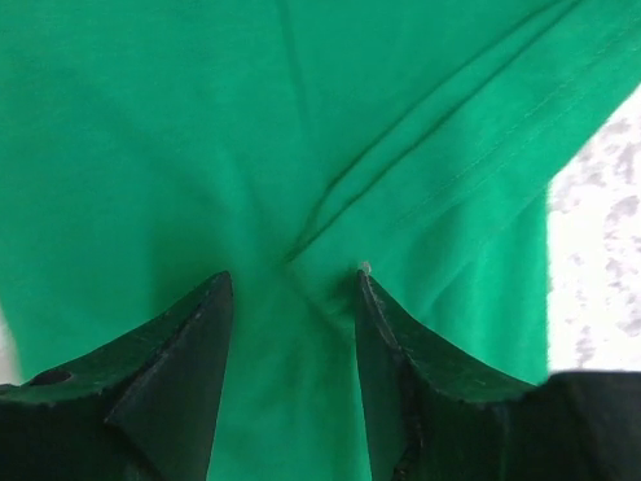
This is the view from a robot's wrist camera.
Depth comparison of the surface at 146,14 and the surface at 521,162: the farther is the surface at 521,162.
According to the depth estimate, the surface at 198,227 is 6 inches from the camera.
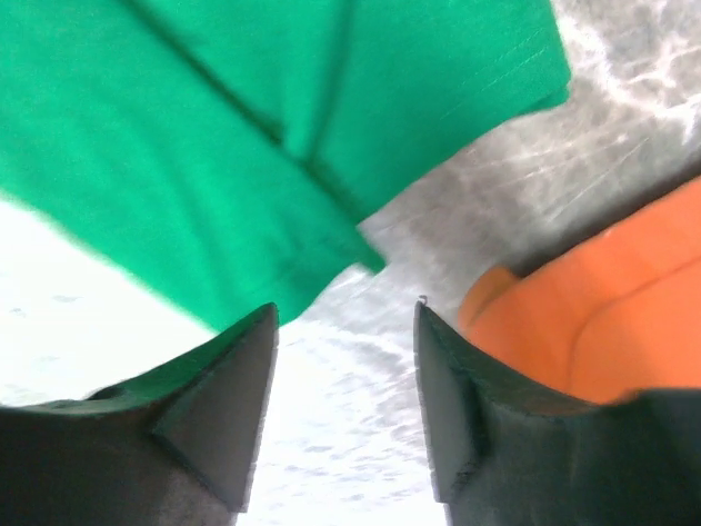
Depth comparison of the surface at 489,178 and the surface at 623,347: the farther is the surface at 489,178.
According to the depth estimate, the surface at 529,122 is 7 inches from the camera.
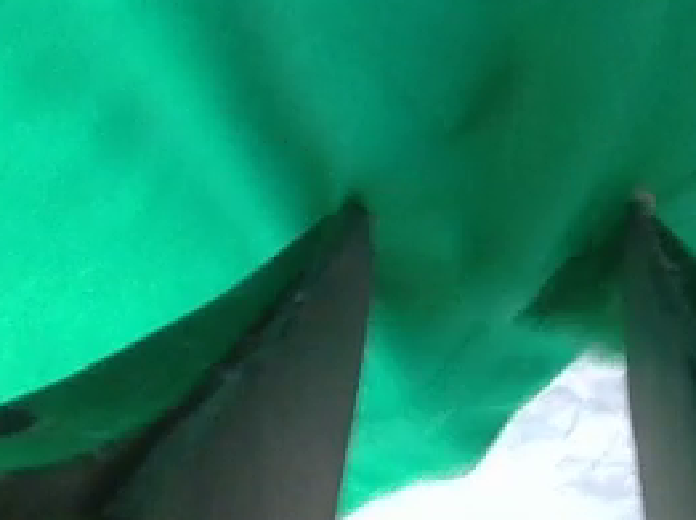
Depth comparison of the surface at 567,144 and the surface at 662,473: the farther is the surface at 567,144.
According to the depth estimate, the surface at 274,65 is 5 inches from the camera.
